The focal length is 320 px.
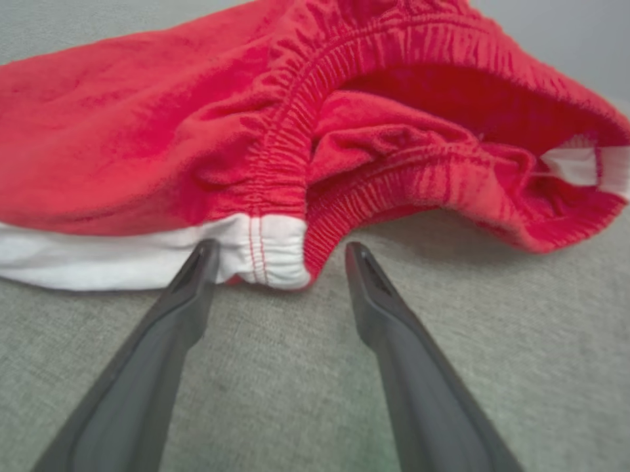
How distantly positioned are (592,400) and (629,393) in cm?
1.4

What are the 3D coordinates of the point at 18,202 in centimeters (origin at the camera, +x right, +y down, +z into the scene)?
(-9.7, -1.1, 9.5)

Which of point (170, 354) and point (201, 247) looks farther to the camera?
point (201, 247)

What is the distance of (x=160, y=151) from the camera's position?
10.6 cm

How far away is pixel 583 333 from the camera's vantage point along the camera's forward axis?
115mm

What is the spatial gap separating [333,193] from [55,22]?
0.302m

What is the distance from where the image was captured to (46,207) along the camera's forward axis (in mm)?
93

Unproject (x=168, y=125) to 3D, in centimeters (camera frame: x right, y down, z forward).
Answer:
(-5.1, -3.9, 10.7)

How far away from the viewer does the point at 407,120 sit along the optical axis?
0.337 ft

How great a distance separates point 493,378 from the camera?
0.102 m

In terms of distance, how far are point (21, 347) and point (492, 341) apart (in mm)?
149

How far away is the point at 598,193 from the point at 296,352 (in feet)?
0.429

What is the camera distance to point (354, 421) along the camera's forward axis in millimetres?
91

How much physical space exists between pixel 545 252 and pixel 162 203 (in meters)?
0.134

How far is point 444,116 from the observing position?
126 mm

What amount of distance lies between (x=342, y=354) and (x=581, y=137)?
0.406 feet

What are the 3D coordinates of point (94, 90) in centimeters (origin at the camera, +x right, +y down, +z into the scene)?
(-9.1, -6.0, 12.2)

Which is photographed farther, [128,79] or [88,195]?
[128,79]

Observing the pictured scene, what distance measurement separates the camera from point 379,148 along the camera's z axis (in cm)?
10.0

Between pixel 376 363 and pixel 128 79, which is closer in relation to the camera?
pixel 376 363

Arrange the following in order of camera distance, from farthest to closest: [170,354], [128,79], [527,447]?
[128,79] > [527,447] > [170,354]

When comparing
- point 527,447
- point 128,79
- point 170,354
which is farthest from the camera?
point 128,79

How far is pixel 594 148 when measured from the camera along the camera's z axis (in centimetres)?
12.9
